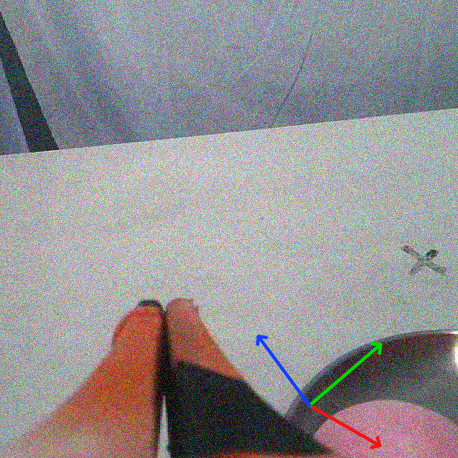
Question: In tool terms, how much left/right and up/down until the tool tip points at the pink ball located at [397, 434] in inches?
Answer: The move is 4.5 inches right and 4.4 inches down.

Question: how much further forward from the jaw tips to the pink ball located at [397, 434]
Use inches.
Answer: Estimated 3.0 inches.

